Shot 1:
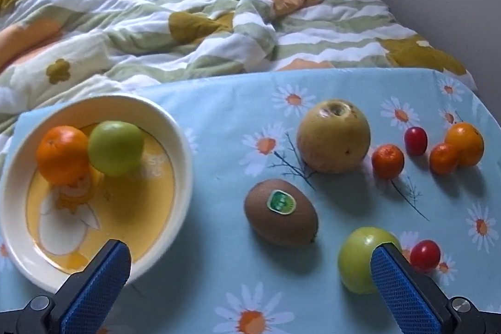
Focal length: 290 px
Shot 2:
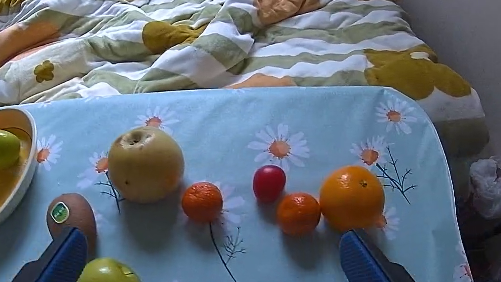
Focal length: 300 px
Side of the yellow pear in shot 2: left.
